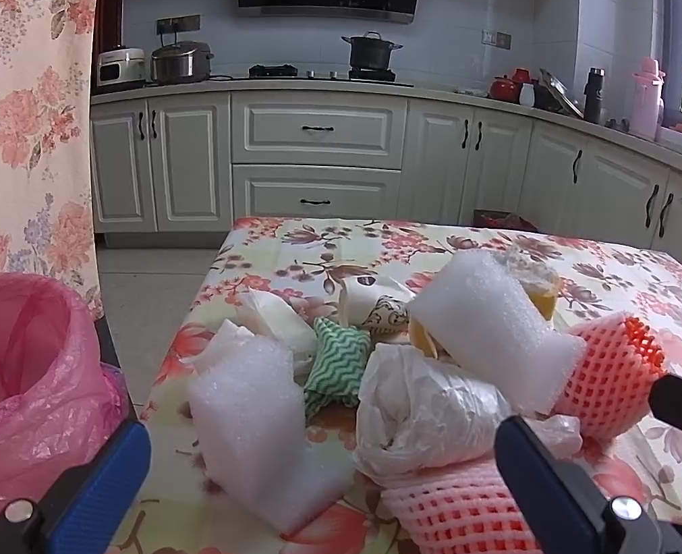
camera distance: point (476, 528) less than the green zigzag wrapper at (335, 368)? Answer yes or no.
yes
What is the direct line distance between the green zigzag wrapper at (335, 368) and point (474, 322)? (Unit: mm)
They're about 101mm apart.
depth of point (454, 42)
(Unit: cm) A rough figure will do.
It's roughly 198cm from the lens.
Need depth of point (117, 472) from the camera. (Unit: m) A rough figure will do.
0.08m from the camera.
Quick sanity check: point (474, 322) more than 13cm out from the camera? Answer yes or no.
yes
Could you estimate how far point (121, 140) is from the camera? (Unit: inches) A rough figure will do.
The camera is 65in from point (121, 140).
